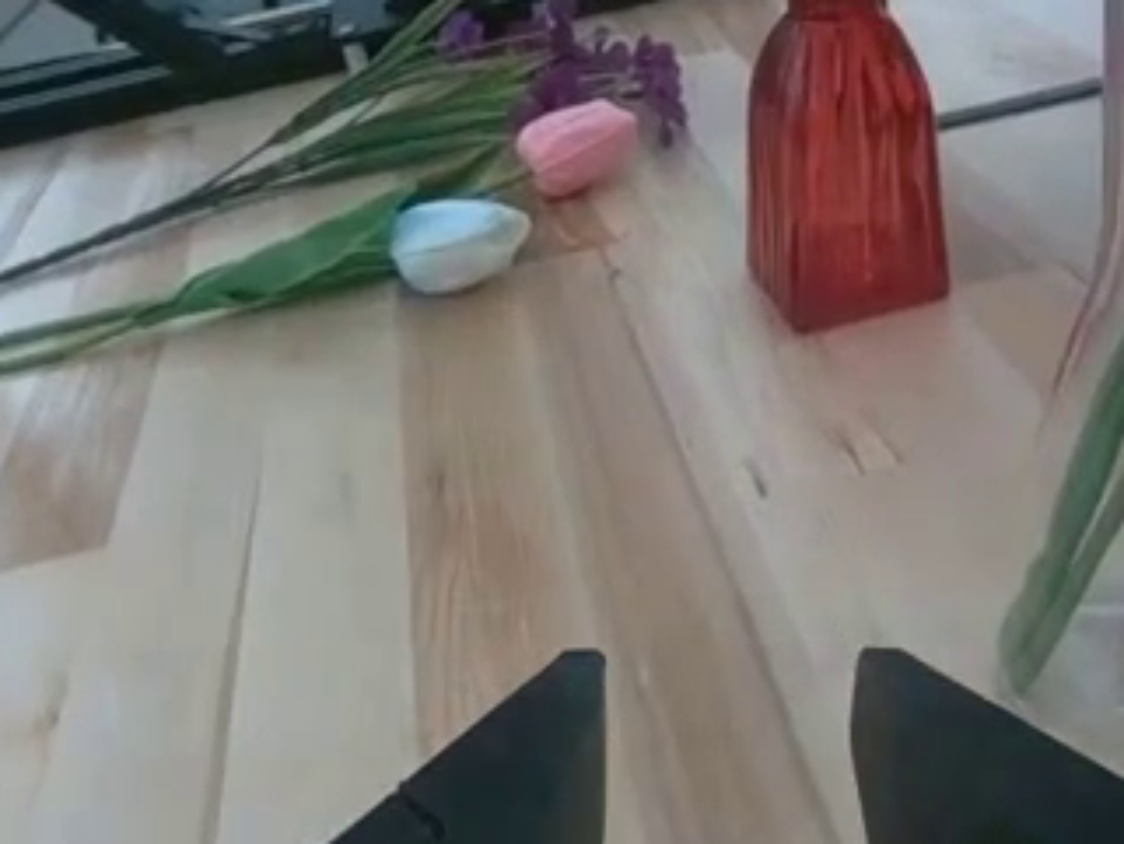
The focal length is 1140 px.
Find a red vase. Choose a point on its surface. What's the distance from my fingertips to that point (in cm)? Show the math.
Where the fingertips would meet: pixel (732, 689), depth ~ 10.9 cm
Red vase: pixel (849, 229), depth ~ 33.9 cm
Forward = object depth - fingertip depth = 33.9 - 10.9 = 23.0 cm
Right of the fingertips ~ 5.7 cm
Down from the fingertips ~ -9.8 cm
Straight-line distance = sqrt(forward**2 + right**2 + down**2) = sqrt(23.0**2 + 5.7**2 + (-9.8)**2) = 25.6 cm
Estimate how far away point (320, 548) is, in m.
0.306
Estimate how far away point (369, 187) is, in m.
0.499
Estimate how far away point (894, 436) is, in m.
0.306
